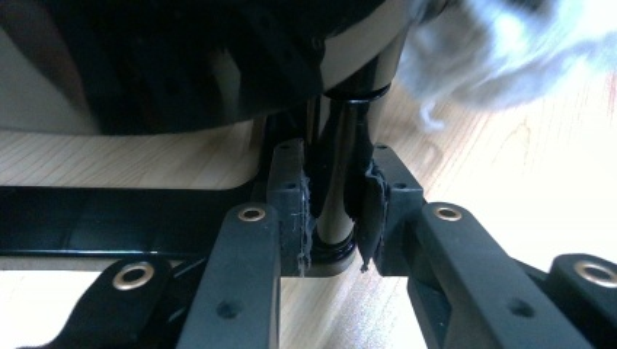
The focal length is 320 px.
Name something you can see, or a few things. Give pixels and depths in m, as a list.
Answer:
- glossy black post [335,197]: 0.086 m

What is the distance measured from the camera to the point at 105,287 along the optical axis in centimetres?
5.4

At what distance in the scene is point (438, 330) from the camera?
0.06m

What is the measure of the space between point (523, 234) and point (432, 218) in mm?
84

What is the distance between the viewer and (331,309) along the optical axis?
10.9 centimetres

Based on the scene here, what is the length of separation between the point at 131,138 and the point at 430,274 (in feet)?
0.48

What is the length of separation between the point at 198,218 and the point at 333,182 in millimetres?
50

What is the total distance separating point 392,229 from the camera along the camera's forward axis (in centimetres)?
7.8

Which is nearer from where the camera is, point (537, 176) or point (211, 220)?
point (211, 220)

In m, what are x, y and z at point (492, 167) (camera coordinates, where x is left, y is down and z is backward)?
(-0.086, -0.003, -0.147)

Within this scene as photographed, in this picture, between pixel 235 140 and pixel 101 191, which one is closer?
pixel 101 191

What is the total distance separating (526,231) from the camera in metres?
0.13

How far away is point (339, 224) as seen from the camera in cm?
9.4

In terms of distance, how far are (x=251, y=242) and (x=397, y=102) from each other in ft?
0.44

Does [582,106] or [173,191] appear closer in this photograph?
[173,191]

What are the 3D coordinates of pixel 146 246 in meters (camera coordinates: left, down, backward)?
(0.052, 0.023, -0.100)

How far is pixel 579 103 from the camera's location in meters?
0.17

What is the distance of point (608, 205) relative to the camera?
0.447ft
